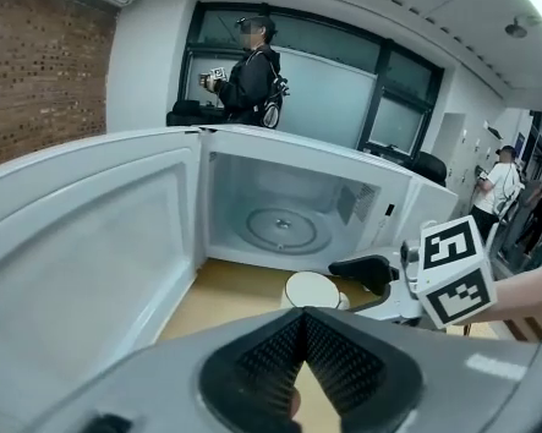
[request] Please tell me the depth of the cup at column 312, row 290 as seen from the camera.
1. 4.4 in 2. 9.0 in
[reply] 2
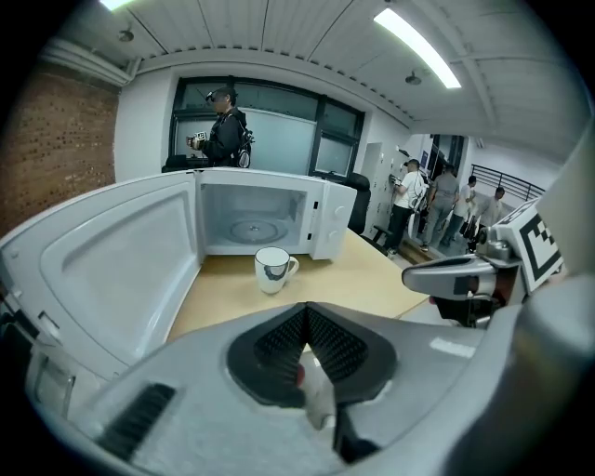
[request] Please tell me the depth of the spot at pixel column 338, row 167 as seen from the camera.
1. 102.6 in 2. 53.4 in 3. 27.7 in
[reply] 1
